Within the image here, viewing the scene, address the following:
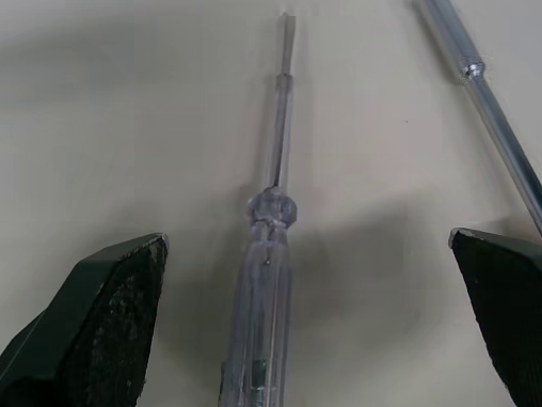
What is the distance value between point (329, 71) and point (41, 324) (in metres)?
0.108

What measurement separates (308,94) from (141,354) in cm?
8.8

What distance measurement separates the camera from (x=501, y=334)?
0.080 m

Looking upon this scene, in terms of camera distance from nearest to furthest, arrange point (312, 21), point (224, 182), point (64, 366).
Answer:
point (64, 366)
point (224, 182)
point (312, 21)

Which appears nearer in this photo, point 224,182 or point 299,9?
point 224,182

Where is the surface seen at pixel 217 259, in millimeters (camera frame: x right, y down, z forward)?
(-14, 15, 110)

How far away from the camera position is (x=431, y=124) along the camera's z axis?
0.129 m

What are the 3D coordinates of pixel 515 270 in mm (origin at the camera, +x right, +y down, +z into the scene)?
(44, 12, 75)

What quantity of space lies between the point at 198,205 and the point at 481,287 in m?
0.072

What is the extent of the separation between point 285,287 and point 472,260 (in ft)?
0.140

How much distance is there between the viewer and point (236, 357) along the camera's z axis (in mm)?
90

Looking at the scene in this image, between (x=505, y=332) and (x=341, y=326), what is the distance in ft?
0.121

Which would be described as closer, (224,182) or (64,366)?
(64,366)

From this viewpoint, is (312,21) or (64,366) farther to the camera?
(312,21)

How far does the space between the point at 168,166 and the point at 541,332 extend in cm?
9.6

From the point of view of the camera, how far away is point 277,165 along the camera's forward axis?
12.1 centimetres

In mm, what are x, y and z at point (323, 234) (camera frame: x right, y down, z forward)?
(14, 8, 113)

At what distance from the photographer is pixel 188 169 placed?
0.120 metres

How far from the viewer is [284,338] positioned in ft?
0.322

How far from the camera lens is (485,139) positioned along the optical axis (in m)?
0.128

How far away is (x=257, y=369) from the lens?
90mm

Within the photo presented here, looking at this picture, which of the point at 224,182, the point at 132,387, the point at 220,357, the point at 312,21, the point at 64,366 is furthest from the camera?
the point at 312,21

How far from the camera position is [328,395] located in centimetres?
9.7
